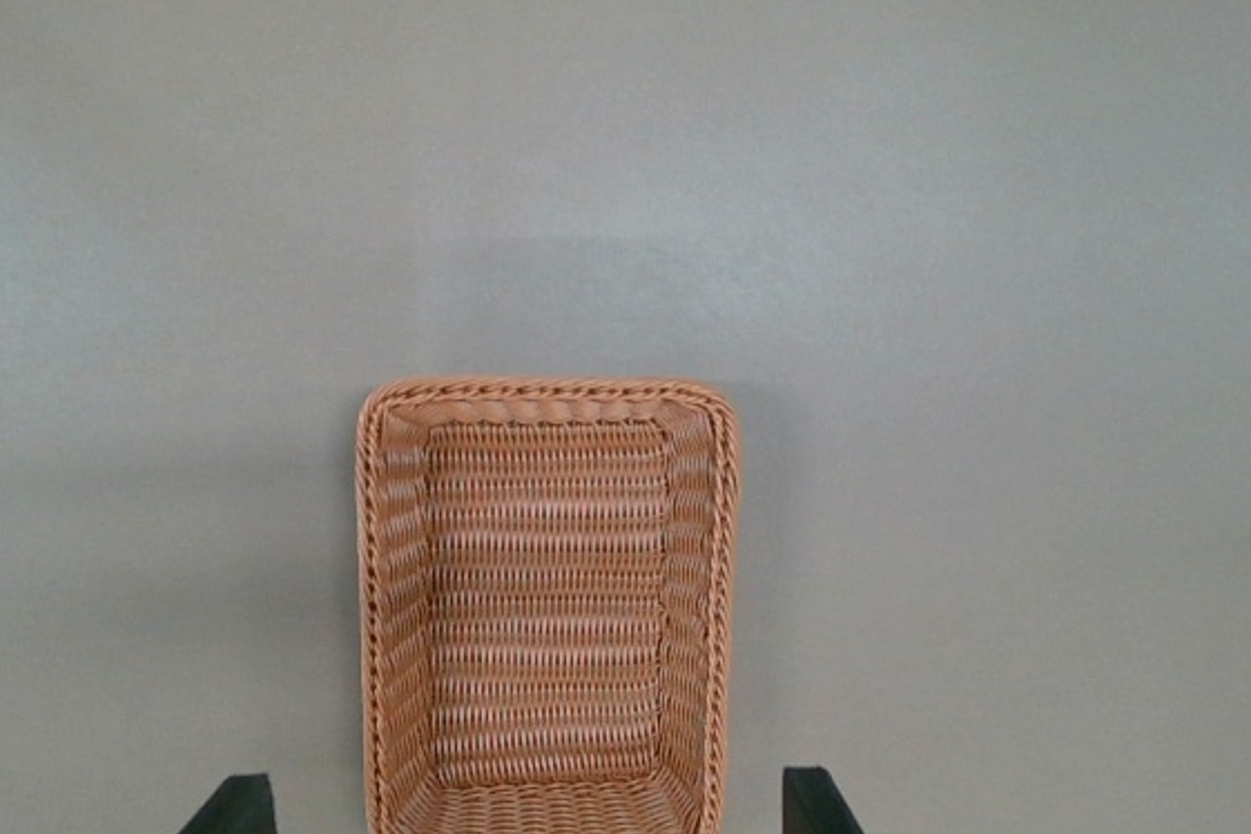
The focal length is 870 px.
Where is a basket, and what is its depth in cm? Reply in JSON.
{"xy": [549, 518], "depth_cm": 61.0}
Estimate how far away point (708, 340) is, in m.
0.599
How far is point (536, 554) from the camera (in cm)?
61.4
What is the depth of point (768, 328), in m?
0.599
